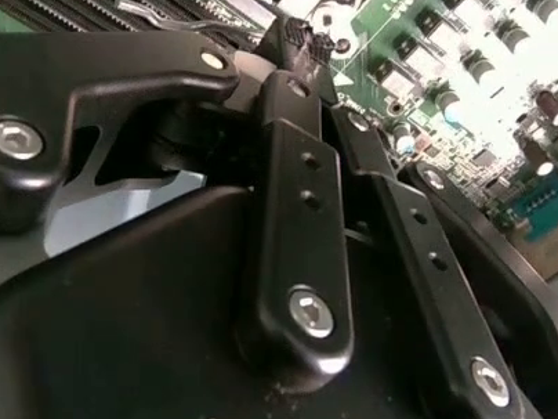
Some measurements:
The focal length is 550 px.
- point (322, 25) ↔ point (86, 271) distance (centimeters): 12
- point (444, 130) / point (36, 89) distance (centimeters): 16
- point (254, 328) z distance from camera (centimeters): 7
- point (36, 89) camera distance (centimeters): 8
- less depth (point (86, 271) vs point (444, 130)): point (86, 271)
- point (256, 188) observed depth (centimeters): 10
